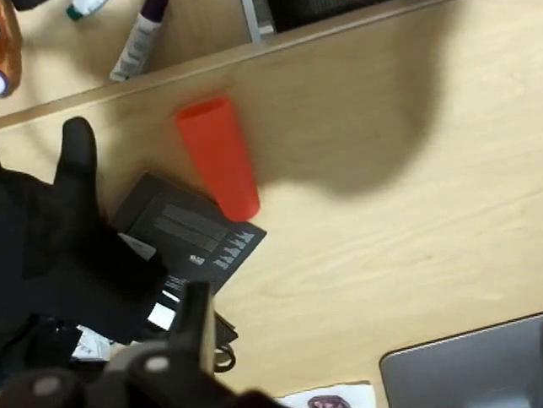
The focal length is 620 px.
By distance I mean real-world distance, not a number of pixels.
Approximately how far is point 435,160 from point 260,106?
0.160 m

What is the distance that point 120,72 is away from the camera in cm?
52.3

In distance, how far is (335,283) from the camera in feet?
1.948

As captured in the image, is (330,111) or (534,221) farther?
(534,221)

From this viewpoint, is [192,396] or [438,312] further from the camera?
[438,312]

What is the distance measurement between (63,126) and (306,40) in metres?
0.193

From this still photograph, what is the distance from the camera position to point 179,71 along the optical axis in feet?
1.543

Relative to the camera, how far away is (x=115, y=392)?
112 mm

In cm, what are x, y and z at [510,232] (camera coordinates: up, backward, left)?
(-2.8, -58.5, -22.6)

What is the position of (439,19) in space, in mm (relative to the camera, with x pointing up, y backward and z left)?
(134, -463, -123)

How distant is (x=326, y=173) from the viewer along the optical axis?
52.4 centimetres

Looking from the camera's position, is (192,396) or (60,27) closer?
(192,396)

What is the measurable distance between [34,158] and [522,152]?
404 mm

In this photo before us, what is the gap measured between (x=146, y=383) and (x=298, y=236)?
0.454 meters

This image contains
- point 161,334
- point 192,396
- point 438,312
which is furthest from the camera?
point 438,312

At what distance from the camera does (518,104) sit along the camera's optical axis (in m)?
0.510

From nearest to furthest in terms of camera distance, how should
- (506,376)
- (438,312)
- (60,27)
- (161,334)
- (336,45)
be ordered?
(336,45), (60,27), (161,334), (438,312), (506,376)

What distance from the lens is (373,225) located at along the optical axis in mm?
561

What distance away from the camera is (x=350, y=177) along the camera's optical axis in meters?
0.530

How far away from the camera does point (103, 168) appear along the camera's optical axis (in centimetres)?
49.9

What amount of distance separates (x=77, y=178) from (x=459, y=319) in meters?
0.407

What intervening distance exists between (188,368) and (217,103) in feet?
1.218

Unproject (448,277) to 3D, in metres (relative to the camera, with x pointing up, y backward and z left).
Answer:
(-0.073, -0.607, -0.175)
